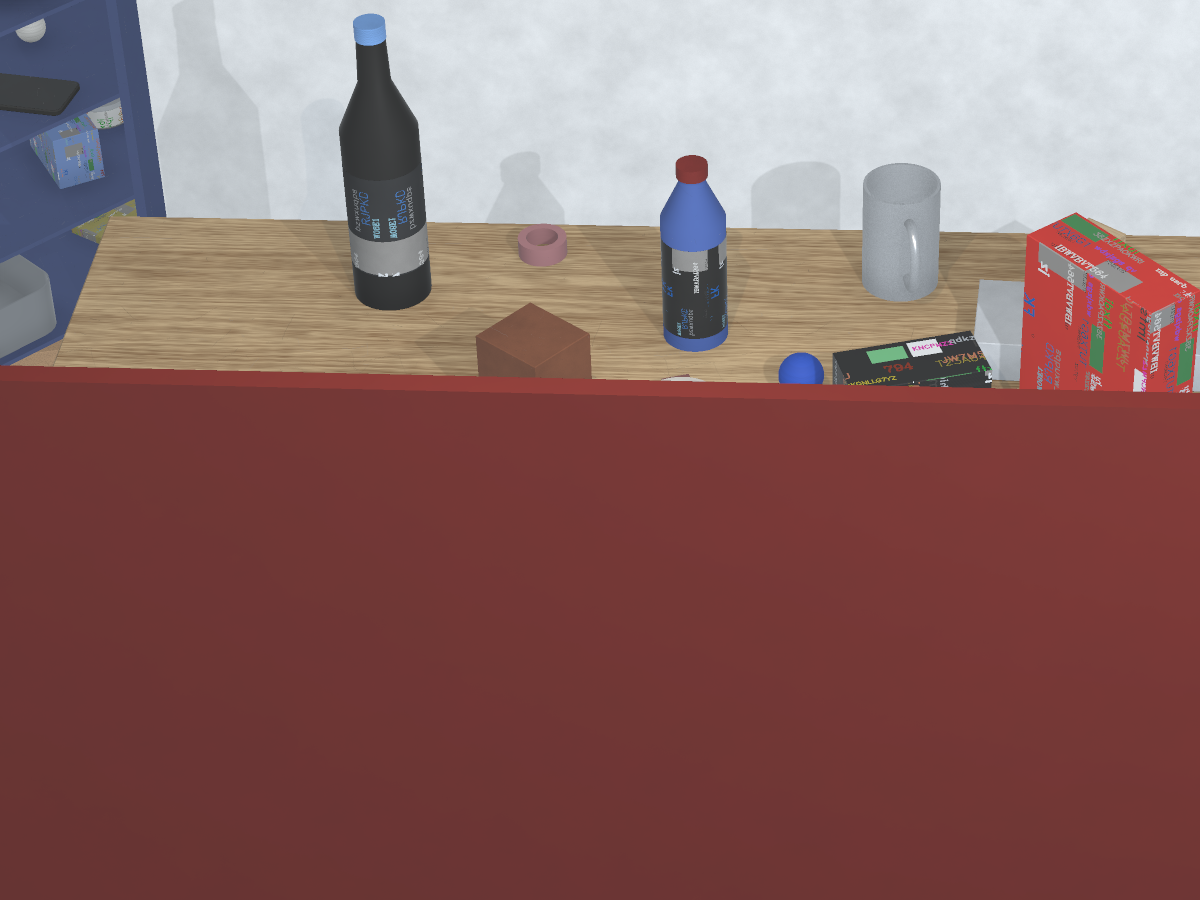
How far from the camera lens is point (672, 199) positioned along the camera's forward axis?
120.05 inches

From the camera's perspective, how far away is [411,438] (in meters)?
2.49

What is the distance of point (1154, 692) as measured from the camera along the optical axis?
8.465 ft

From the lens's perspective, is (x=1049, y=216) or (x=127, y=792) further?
(x=1049, y=216)

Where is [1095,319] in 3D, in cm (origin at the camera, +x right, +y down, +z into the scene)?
(43.4, -11.4, 286.7)

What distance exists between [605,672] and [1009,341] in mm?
634

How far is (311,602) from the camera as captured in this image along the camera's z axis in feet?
8.54

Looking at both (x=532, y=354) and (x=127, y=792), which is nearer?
(x=127, y=792)

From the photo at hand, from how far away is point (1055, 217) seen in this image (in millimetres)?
3549

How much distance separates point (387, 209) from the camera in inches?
123.16

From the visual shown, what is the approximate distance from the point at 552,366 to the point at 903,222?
387 mm

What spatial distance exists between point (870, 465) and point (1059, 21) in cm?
107.5

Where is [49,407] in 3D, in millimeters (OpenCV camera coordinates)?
(-422, -33, 2508)

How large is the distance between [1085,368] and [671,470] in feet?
1.87

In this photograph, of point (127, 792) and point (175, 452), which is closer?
point (175, 452)

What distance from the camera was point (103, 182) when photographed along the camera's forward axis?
4.31m

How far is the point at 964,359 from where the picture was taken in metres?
2.96
